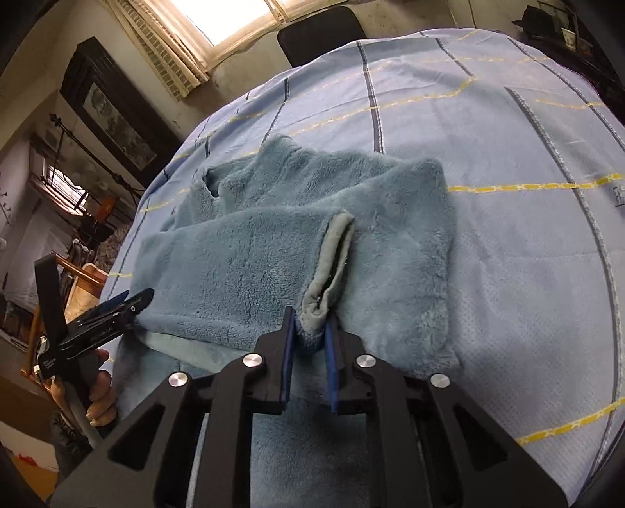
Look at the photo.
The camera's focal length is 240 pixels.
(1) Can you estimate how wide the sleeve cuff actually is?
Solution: 1.4 cm.
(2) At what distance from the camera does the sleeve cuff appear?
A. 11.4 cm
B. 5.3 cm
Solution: A.
